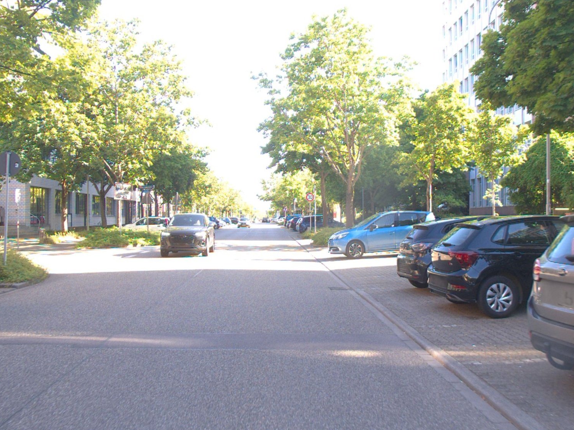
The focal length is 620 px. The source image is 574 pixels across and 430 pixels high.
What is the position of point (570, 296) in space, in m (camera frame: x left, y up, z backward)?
(-2.43, -0.66, -5.32)

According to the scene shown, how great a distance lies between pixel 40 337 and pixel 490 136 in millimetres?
20432

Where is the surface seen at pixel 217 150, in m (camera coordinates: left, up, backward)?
(4.54, 4.04, -40.73)

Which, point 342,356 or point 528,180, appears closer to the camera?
point 342,356

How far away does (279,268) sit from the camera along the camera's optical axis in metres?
19.3

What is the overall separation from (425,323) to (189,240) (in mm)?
16649

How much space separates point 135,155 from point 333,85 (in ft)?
55.8

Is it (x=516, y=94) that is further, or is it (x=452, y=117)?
(x=452, y=117)

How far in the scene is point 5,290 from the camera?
44.4ft

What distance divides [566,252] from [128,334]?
5.48 meters

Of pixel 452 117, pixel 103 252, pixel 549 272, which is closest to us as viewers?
pixel 549 272

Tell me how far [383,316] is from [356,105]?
22.8 meters

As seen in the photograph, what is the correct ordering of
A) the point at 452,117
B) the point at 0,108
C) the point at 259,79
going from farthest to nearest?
1. the point at 259,79
2. the point at 452,117
3. the point at 0,108

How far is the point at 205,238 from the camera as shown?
2471 centimetres

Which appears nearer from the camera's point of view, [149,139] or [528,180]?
[149,139]

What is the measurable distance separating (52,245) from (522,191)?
30.1 meters

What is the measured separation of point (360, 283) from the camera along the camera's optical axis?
1498 cm

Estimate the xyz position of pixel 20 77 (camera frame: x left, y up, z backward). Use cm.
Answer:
(784, 387, -1823)

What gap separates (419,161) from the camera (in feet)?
116

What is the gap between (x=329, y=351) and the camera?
739 cm

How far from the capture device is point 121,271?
18260 mm

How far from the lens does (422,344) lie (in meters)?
7.91

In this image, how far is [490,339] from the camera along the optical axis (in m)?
7.81
